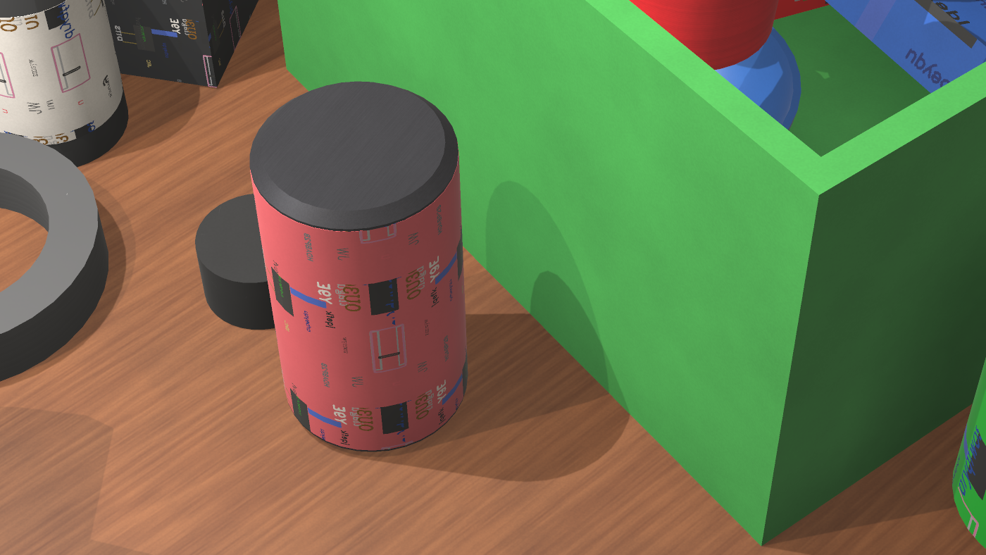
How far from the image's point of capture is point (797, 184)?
20.15 inches

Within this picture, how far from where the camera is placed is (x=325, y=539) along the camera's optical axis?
0.637 meters

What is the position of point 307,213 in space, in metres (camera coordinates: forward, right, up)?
(0.573, -0.057, 0.020)

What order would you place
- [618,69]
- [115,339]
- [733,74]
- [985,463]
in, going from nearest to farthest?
[618,69] → [985,463] → [115,339] → [733,74]

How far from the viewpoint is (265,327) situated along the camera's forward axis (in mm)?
698

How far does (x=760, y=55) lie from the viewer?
2.459 ft

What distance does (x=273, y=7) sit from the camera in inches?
32.36

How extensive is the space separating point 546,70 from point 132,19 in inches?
9.35

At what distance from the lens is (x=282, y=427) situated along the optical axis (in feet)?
2.196

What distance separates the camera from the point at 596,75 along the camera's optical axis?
57.6 centimetres

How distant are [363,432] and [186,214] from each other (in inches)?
5.60

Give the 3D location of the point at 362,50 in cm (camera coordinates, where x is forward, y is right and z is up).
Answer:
(71.8, -5.0, 8.7)

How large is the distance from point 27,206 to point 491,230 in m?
0.186

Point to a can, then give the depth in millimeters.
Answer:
[364, 262], 583 millimeters

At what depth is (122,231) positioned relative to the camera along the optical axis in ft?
2.409

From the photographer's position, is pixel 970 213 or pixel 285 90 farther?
pixel 285 90
